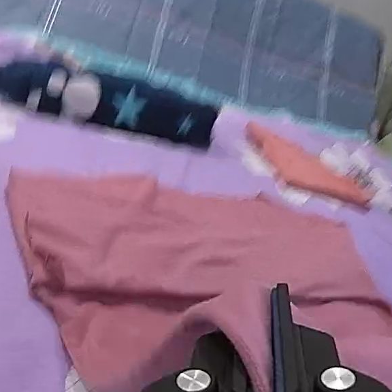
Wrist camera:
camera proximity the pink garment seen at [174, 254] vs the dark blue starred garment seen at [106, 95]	The pink garment
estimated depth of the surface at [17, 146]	493mm
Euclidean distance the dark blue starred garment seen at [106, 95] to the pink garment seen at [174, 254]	315mm
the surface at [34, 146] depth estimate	509mm
